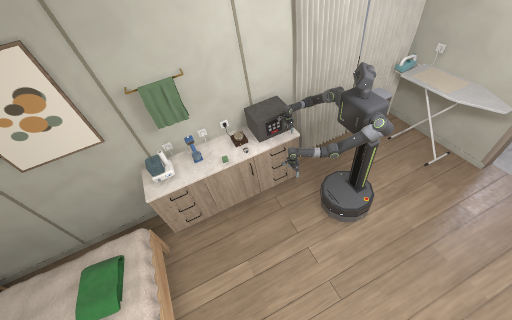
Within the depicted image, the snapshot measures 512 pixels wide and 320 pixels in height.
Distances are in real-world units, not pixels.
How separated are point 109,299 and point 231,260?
105.4 cm

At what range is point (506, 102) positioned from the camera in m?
2.192

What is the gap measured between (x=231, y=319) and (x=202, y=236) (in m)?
0.856

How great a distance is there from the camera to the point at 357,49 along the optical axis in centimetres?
240.0

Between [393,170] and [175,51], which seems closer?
[175,51]

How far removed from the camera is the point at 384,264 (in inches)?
83.64

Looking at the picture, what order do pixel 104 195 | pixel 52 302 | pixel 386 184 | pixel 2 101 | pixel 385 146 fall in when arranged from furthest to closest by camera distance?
1. pixel 385 146
2. pixel 386 184
3. pixel 104 195
4. pixel 52 302
5. pixel 2 101

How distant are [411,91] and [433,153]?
85.8cm

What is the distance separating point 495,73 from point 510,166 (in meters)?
1.149

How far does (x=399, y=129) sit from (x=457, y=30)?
1.251 m

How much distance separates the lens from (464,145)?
2.697m

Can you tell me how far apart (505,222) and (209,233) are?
2913 mm

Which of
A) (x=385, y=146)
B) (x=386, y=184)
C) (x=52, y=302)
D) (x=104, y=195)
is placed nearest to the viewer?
(x=52, y=302)

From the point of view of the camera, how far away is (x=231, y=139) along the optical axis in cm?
237.0

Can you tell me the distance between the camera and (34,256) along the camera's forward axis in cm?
245.4

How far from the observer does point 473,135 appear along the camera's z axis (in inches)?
101.06

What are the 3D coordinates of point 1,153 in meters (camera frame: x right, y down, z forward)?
(-1.851, -0.047, 1.698)

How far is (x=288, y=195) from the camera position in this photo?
2.758 metres

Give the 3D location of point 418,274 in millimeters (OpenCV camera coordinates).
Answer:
(1416, 998, 2035)

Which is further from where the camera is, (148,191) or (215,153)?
(215,153)

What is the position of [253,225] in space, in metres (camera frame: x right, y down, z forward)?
(-0.027, 0.719, 2.564)

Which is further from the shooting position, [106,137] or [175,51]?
[106,137]

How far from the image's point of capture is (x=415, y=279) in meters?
2.013
